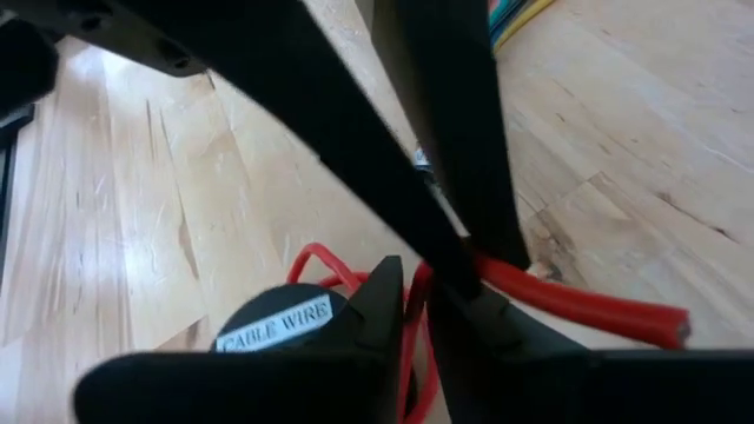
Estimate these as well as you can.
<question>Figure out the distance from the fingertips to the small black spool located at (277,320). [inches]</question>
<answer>1.6</answer>
